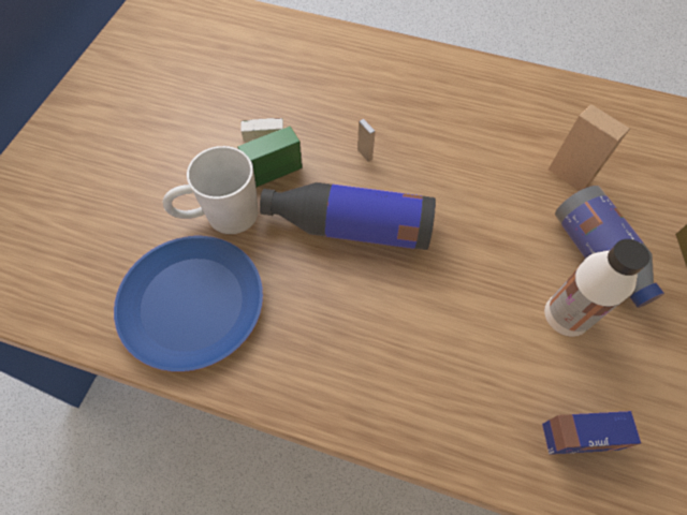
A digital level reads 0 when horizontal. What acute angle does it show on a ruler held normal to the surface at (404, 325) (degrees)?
90
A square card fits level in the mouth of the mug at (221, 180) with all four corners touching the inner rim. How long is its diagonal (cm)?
6.6
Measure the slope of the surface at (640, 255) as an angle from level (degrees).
0
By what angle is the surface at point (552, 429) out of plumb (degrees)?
0
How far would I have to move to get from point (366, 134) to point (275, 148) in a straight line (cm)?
11.2
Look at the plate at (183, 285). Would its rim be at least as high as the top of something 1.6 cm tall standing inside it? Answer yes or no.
No
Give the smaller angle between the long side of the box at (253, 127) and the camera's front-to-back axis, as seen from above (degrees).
83
